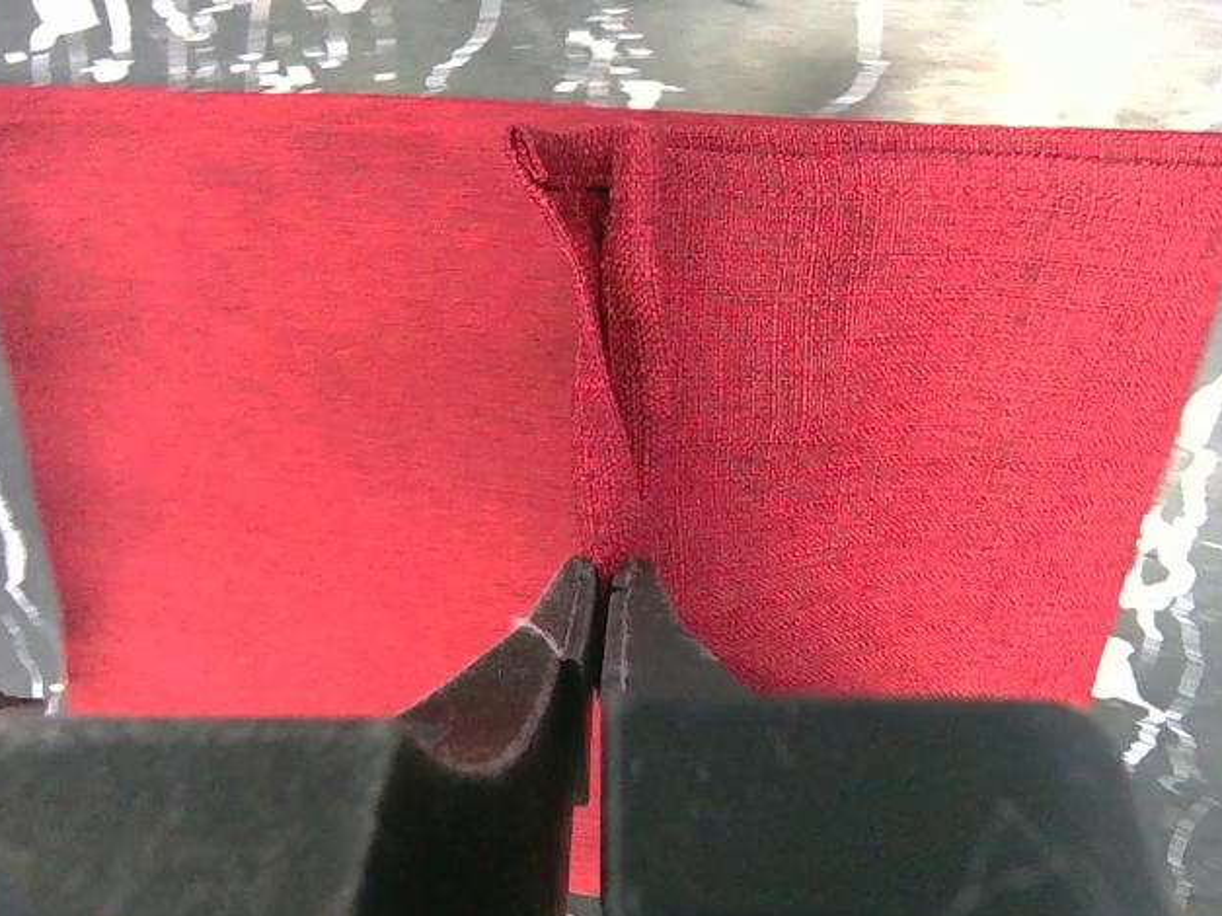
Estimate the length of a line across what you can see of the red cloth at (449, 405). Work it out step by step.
Physical span ~ 33.2 cm
Opposite edges: (20, 401), (1178, 414)
Span in pixels = sqrt((1178 - 20)**2 + (414 - 401)**2) = 1158 px
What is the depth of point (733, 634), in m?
0.218
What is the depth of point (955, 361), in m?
0.193
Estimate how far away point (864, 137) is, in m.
0.180
